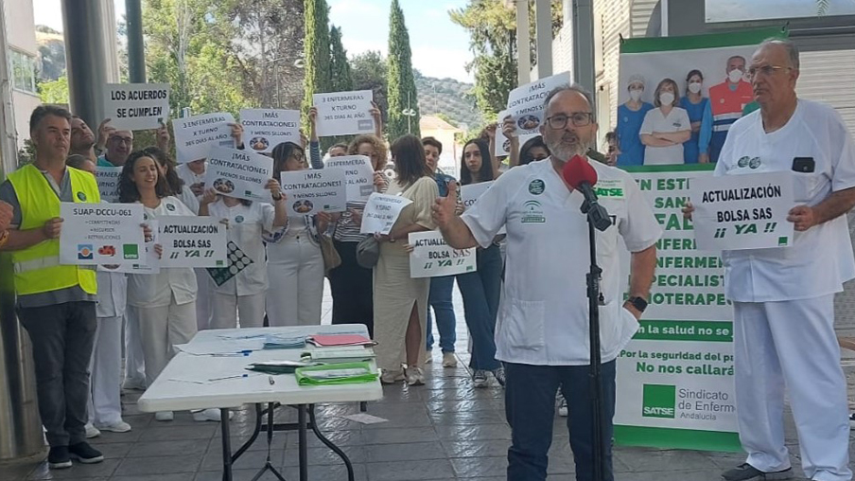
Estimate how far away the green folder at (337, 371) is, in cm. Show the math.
Edges: (295, 377), (378, 371)
True size parallel to the image plane: about 31.1 cm
Apparent size = sqrt((378 - 295)^2 + (377 - 371)^2) = 83 px
Focal length: about 830 px
Distance = focal length * true size / apparent size = 830 * 31.1 / 83 = 311.0 cm
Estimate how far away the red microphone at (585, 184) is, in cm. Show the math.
Edges: (570, 158), (609, 226)
True size parallel to the image plane: about 26.6 cm
Apparent size = sqrt((609 - 570)^2 + (226 - 158)^2) = 78 px
Distance = focal length * true size / apparent size = 830 * 26.6 / 78 = 283.1 cm
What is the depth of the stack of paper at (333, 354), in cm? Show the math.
Edges: (300, 356), (374, 352)
True size parallel to the image plane: about 30.7 cm
Apparent size = sqrt((374 - 300)^2 + (356 - 352)^2) = 74 px
Distance = focal length * true size / apparent size = 830 * 30.7 / 74 = 344.3 cm
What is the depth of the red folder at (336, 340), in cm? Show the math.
Edges: (307, 341), (371, 339)
True size parallel to the image plane: about 29.0 cm
Apparent size = sqrt((371 - 307)^2 + (341 - 339)^2) = 64 px
Distance = focal length * true size / apparent size = 830 * 29.0 / 64 = 376.1 cm
